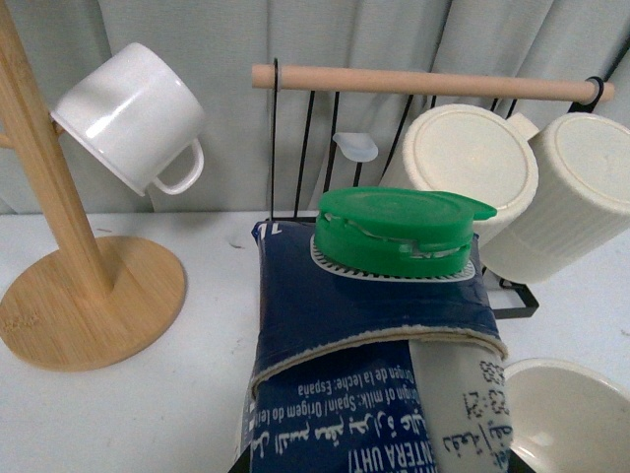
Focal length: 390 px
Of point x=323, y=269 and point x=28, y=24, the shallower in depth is point x=323, y=269.
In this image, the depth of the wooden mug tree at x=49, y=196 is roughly 226 mm.
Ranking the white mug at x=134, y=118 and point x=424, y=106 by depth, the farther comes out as point x=424, y=106.
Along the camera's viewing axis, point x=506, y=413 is 62 mm out.
